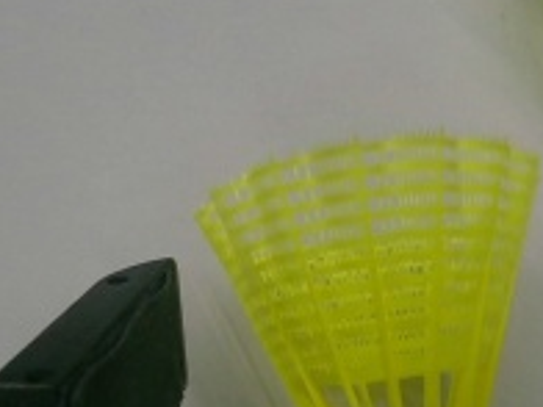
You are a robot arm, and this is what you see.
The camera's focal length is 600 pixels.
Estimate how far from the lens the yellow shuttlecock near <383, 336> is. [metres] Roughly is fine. Approximately 0.09 m.
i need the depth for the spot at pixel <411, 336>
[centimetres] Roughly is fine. That's 9 cm.
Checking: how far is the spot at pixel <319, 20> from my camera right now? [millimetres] The spot at pixel <319, 20> sits about 192 mm away.
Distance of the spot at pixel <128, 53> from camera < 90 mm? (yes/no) No
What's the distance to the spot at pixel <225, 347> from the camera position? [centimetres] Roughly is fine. Close to 13 cm.
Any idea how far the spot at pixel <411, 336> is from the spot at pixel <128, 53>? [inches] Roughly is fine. Around 5 in.
